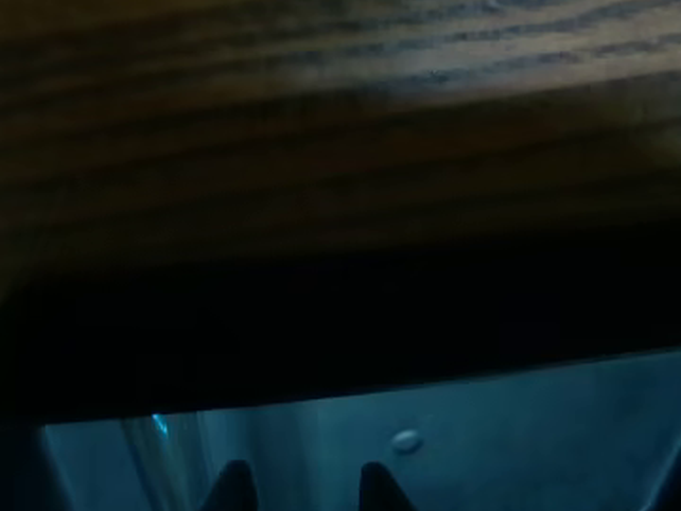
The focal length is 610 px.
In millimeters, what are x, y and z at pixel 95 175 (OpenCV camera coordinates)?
(-41, -13, 100)

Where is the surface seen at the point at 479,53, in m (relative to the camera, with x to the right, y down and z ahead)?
(0.023, -0.033, 0.104)

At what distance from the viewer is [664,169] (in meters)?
0.124

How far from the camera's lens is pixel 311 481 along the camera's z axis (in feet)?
0.486

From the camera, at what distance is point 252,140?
10.3 cm

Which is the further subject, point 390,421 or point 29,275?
point 390,421

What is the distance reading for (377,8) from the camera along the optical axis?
0.315 feet

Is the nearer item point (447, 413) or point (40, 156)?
point (40, 156)

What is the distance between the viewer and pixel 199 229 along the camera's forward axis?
109 millimetres

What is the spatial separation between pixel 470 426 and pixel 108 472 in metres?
0.086

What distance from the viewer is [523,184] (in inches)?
4.68

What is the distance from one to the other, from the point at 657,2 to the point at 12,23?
0.337 ft

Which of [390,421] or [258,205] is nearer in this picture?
[258,205]

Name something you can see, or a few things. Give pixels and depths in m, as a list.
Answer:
- tray (543,441): 0.160 m

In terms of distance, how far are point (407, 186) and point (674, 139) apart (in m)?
0.053

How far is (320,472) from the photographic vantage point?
0.147 metres

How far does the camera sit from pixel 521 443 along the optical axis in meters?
0.159
